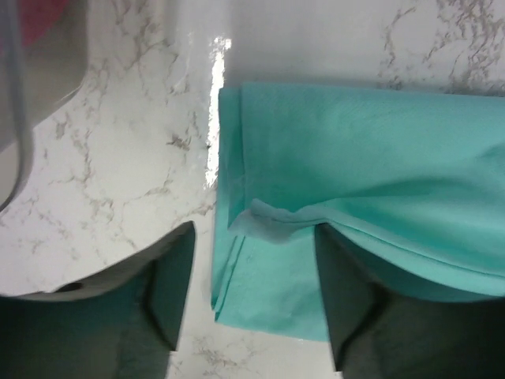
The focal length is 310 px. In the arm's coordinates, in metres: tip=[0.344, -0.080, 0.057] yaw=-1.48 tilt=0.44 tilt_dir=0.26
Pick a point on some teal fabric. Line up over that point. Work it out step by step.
Teal fabric: pixel (402, 169)
Spot straight below the gripper: (255, 218)
Gap right in the image ≈ 0.076 m
Gap up in the image ≈ 0.021 m
Image right, in the arm's axes = (cos(yaw), sin(yaw)) = (cos(-1.48), sin(-1.48)) = (0.091, -0.996)
Image up, in the arm's axes = (-sin(yaw), cos(yaw)) = (0.996, 0.091)
Move = gap right × image right + gap up × image up = 0.076 × (0.091, -0.996) + 0.021 × (0.996, 0.091) = (0.028, -0.074) m
Target = tip + move = (0.344, -0.080) + (0.028, -0.074) = (0.372, -0.154) m
Length of the move = √(0.028² + (-0.074)²) = 0.079 m
Lined up before the move (within 0.02 m)? 0.079 ≥ 0.02, so no
